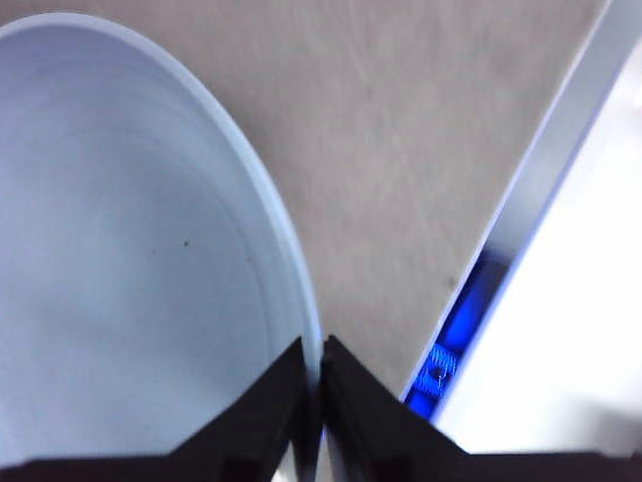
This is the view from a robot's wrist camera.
Checking: how far is point column 612, row 419 from my camera right now (cm)? No need to be exact. -> around 37 centimetres
At what distance from the camera does point column 385, row 167 appear (cm)? No need to be exact. -> around 41 centimetres
Would you say point column 105, row 51 or point column 463, row 77 is farther from the camera? -> point column 463, row 77
Could you check if point column 625, row 405 is closer to the camera than 20 centimetres? -> no
What is the distance between the camera and point column 587, row 318 (cm)? No need to be exact. -> around 38 centimetres
Estimate the camera's range to point column 130, row 452. Give it in cm. No need to be exact. -> around 18 centimetres
Distance between point column 385, row 167 and point column 105, row 51 please
Give it in cm. No need to be exact. -> around 28 centimetres
Please determine how far apart point column 587, row 318 and point column 463, row 77 are. Give it in cm. No need to be exact. -> around 21 centimetres
